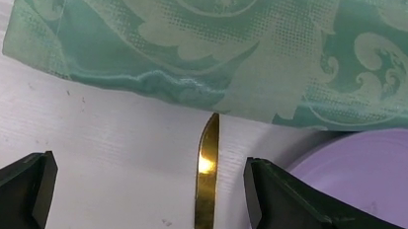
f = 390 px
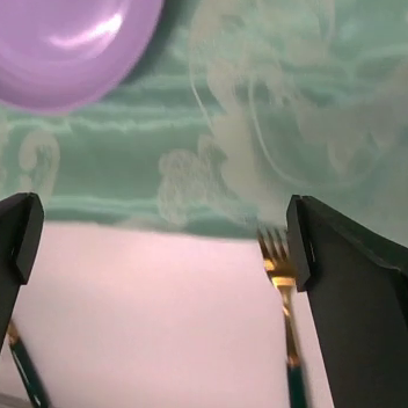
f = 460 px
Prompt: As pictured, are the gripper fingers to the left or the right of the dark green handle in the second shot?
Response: left

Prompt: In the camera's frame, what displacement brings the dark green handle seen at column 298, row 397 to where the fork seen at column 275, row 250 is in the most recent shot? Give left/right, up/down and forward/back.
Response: 0.8 inches left, 4.3 inches up and 0.8 inches back

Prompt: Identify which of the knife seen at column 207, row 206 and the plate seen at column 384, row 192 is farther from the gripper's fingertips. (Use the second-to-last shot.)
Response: the plate

